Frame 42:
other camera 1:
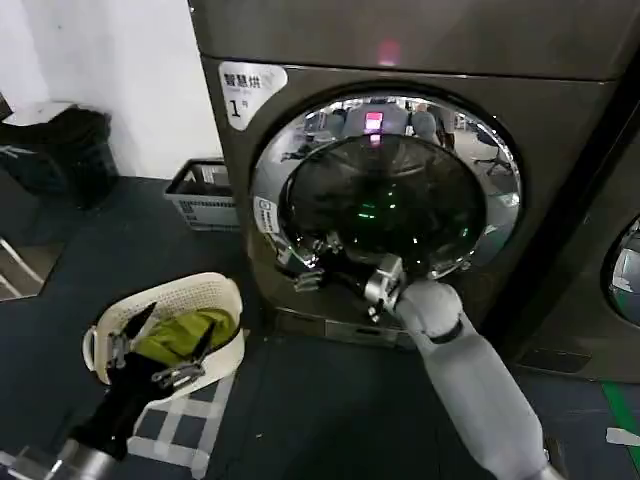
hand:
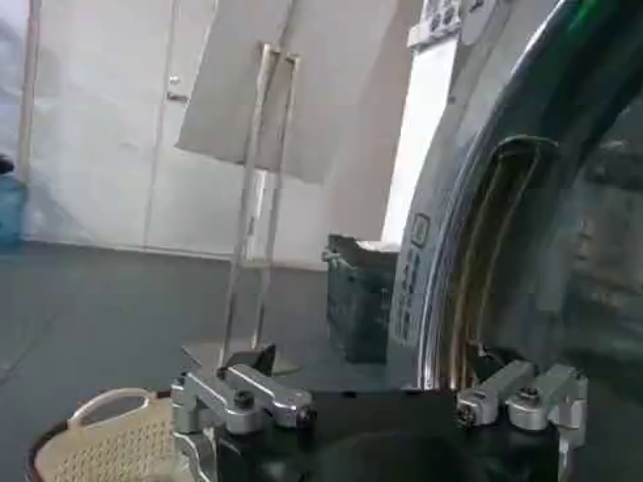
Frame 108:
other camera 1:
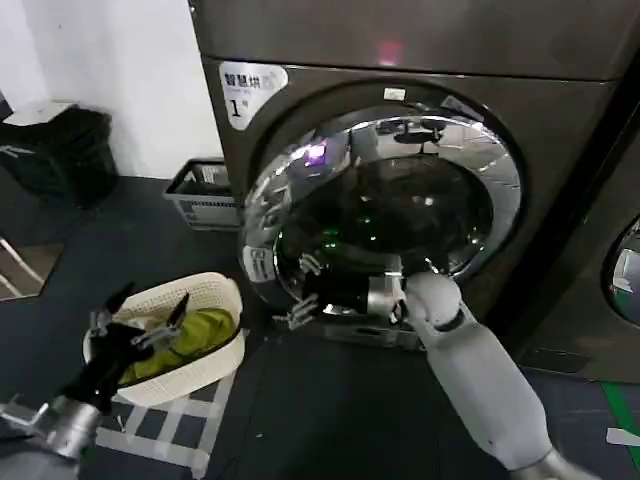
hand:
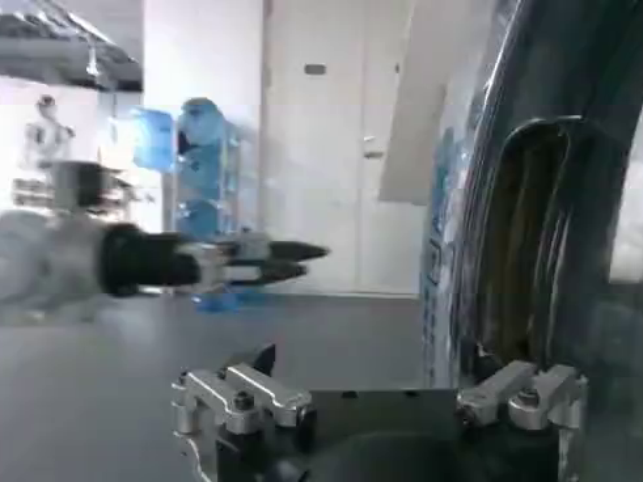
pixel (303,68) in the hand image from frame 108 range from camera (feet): 13.5
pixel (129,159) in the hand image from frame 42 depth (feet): 12.1
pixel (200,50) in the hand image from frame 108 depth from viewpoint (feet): 13.9
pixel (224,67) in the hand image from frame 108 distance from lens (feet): 13.8
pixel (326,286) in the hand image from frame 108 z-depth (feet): 13.4
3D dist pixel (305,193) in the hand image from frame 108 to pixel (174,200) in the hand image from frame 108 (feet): 3.8
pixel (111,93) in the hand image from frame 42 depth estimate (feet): 11.9
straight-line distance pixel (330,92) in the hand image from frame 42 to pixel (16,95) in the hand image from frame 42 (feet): 10.1
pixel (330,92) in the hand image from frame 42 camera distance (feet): 5.0
